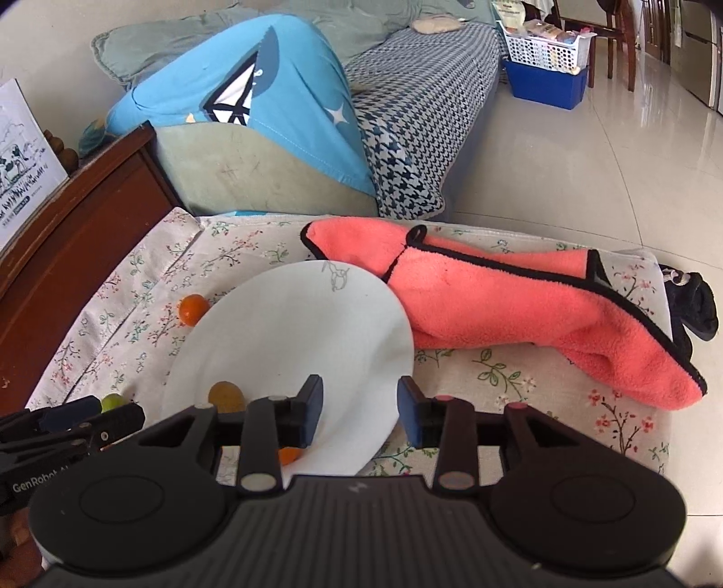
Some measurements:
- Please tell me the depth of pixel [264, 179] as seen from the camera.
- 377mm
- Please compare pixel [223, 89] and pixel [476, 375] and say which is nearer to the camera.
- pixel [476, 375]
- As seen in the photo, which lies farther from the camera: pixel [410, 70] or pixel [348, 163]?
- pixel [410, 70]
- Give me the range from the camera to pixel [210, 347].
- 269mm
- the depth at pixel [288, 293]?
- 278mm
